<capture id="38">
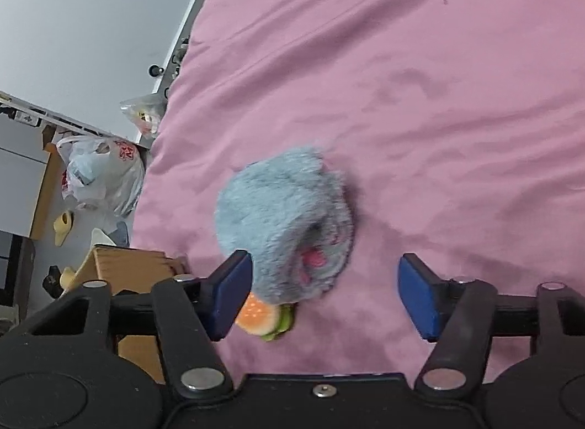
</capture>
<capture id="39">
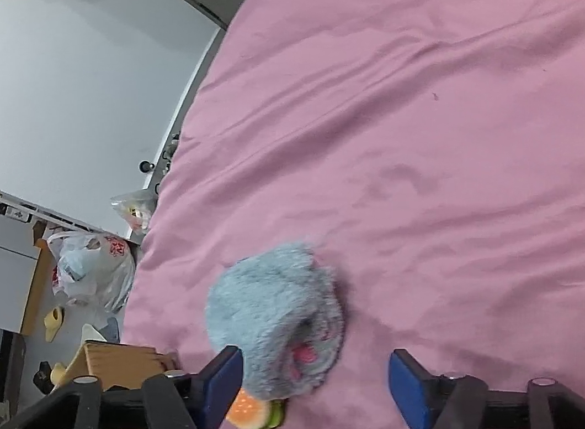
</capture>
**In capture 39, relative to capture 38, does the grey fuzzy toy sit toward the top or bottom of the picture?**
bottom

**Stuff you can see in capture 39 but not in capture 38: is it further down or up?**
up

